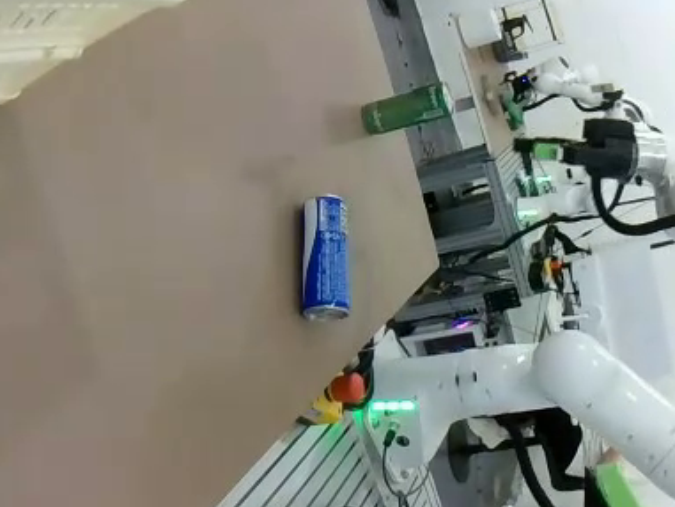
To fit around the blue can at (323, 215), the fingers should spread 5 centimeters.
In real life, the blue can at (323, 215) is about 14 centimeters long.
